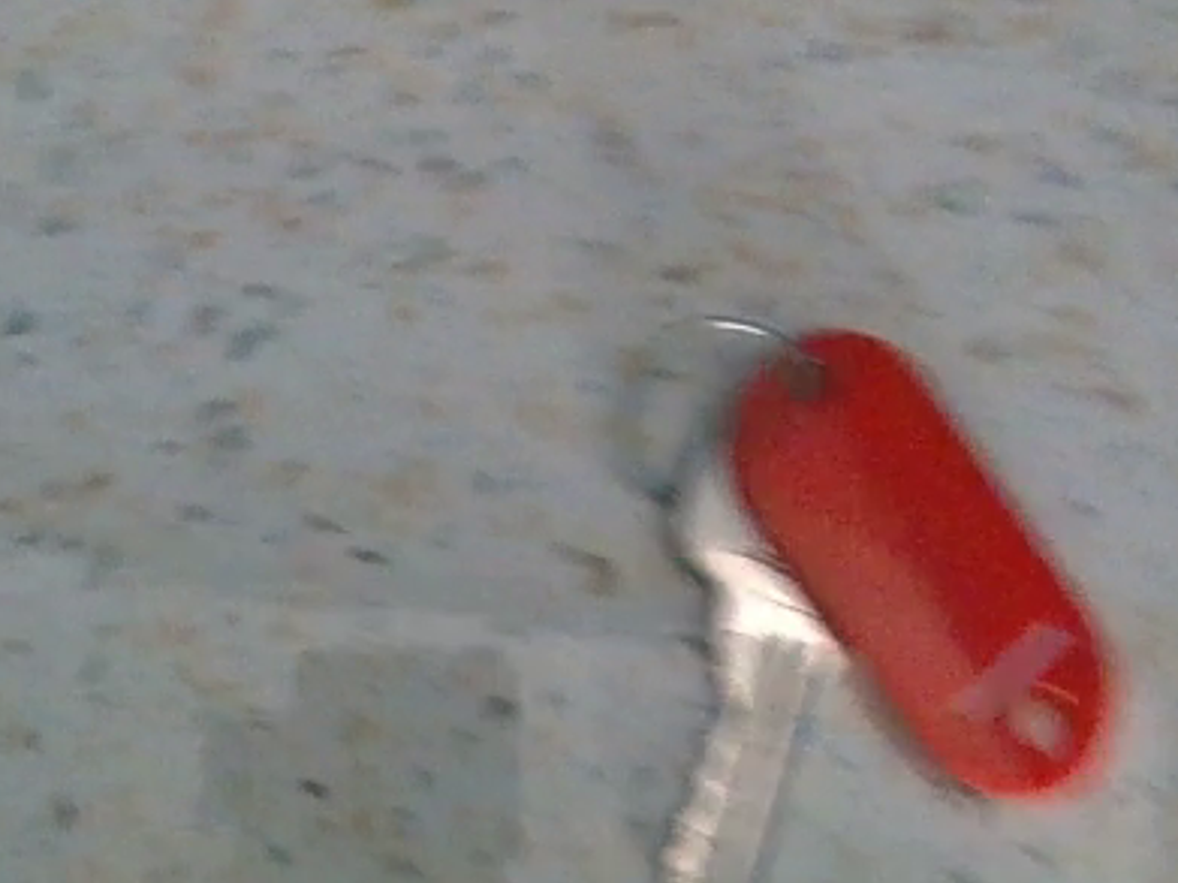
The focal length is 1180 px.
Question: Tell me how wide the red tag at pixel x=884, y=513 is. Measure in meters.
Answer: 0.021

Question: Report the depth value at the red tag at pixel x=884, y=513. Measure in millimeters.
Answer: 108

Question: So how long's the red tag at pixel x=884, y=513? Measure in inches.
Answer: 1.8

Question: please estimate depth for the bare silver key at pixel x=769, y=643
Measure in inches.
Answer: 4.4

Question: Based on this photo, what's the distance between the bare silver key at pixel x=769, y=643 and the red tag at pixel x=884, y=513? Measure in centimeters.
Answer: 1.6

